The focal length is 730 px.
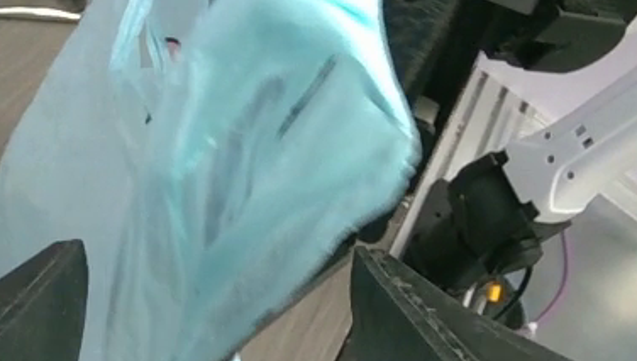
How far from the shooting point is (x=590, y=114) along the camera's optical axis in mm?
547

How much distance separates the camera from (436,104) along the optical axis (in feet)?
0.691

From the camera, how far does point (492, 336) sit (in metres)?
0.098

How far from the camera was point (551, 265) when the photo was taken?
0.793m

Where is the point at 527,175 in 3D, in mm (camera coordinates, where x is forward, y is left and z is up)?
(581, -156, 4)

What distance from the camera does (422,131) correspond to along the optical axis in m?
0.199

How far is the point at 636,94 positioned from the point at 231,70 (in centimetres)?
45.3

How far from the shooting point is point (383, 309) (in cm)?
11.9

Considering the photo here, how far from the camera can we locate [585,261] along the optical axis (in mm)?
822

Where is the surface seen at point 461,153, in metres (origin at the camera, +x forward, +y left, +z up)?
(0.820, -0.152, 0.030)

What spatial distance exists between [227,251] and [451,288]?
54.9 centimetres

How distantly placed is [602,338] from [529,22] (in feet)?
1.866

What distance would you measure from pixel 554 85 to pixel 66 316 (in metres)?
0.846

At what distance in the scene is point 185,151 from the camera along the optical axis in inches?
5.43

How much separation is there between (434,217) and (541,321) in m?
0.149

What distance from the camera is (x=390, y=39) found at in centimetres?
16.8

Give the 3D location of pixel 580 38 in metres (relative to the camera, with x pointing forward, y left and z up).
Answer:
(0.291, -0.098, 0.054)

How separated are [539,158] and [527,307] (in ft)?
0.722
